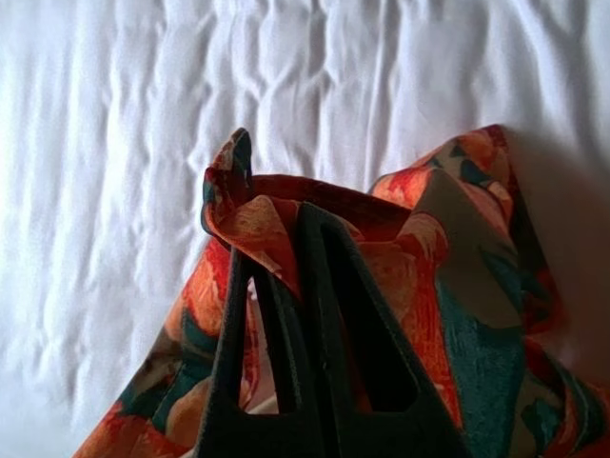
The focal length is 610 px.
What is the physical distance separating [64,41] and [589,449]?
0.623 meters

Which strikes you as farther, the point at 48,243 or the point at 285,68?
the point at 48,243

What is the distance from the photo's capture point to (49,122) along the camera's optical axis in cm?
66.5

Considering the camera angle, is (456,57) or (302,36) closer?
(456,57)

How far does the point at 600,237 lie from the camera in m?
0.379

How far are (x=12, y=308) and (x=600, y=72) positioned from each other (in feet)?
2.020

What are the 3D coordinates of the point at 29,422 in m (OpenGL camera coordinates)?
(-0.311, -0.218, -0.660)

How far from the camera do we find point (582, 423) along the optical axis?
0.929ft

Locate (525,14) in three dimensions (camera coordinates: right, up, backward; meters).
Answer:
(0.140, 0.137, -0.413)

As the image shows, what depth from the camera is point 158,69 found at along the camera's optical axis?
1.929ft

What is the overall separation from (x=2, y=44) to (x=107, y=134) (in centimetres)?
22.9

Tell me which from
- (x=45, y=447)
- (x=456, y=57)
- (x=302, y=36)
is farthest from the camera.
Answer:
(x=45, y=447)

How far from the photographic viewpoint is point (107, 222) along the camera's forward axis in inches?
23.97

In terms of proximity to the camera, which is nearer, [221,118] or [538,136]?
[538,136]

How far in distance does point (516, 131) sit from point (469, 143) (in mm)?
38

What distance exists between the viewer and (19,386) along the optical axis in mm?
666

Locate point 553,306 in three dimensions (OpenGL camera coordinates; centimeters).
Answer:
(14.9, -4.7, -38.6)

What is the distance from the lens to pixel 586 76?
390 millimetres

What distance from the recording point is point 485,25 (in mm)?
427

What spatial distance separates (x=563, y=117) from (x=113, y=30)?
44.3 cm

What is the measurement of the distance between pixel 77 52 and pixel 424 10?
1.266ft

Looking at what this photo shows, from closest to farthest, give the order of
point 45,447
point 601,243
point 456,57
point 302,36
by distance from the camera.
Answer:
point 601,243 < point 456,57 < point 302,36 < point 45,447

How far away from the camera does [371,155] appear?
1.524ft
